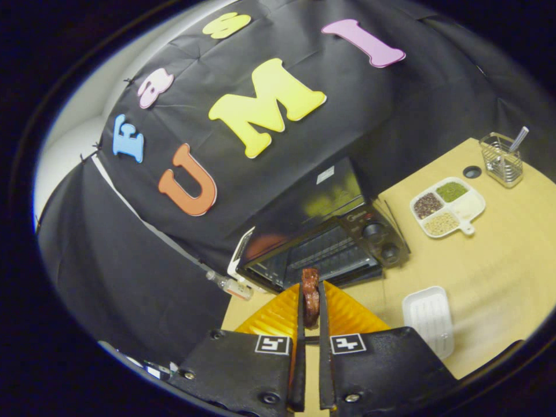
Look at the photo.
(1) What's the camera depth reading for the orange ribbed plate @ (343, 316)? Round it. Write numbers in words.
Solution: Three inches.
(2) depth from camera for the small bottle @ (230, 285)
Round it. Write numbers in words.
Solution: Twenty-four inches.
(3) Estimate the distance from the camera to the white divided dish @ (449, 205). Round it. Write numbers in words.
Solution: Eleven inches.
(4) Is pixel (310, 135) more than 54 inches from where the picture was taken?
Solution: No.
(5) Does the camera see pixel (182, 272) at a greater distance than the white ribbed tray @ (430, 318)?
Solution: Yes.
(6) How far is the black toaster oven @ (324, 245) from me, looking through this camera? Round it. Write numbers in words.
Solution: Twenty inches.
